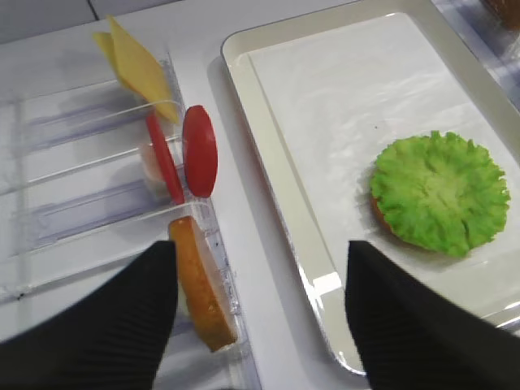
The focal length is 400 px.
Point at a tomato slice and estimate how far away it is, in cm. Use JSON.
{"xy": [199, 144], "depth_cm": 33.2}
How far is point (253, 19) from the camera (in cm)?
49.5
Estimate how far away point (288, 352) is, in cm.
31.6
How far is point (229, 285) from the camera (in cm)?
33.9
